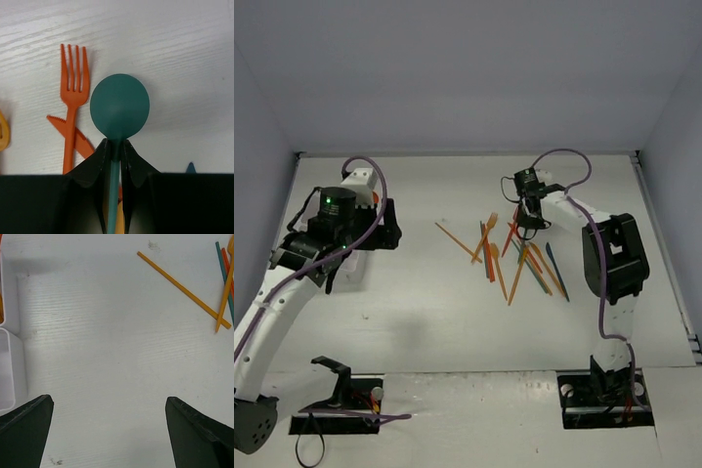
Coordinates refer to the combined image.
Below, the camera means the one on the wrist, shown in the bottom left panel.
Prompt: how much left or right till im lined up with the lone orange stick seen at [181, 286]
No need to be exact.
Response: 10 cm to the right

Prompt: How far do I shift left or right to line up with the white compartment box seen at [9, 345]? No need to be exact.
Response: 12 cm to the left

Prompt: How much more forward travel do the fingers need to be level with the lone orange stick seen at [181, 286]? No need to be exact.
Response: 26 cm

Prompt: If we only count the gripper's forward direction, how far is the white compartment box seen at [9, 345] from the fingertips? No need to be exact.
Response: 11 cm

